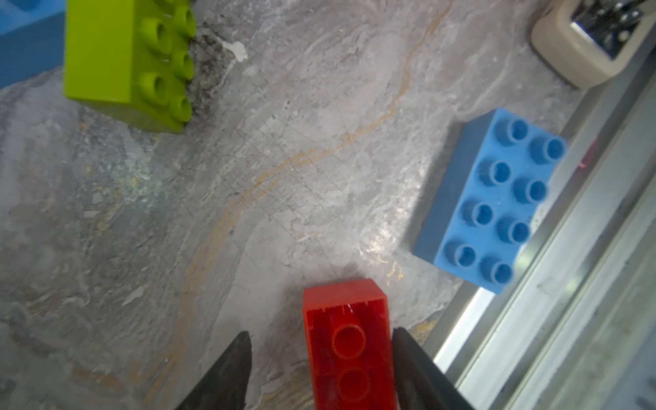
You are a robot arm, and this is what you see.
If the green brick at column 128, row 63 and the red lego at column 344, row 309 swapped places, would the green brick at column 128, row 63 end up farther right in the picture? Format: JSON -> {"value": "yes"}
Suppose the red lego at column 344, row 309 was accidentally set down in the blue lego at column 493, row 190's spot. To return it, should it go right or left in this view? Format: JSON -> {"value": "left"}
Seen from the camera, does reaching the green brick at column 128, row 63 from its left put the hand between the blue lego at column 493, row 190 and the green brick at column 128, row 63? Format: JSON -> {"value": "no"}
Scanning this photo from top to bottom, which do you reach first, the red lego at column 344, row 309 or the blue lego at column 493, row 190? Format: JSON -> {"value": "the blue lego"}
